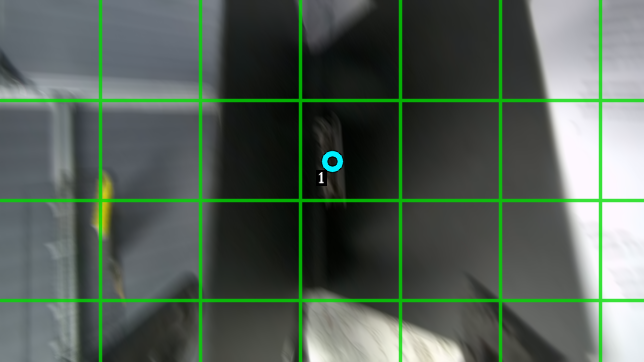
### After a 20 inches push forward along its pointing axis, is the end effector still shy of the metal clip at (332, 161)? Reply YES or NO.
NO.

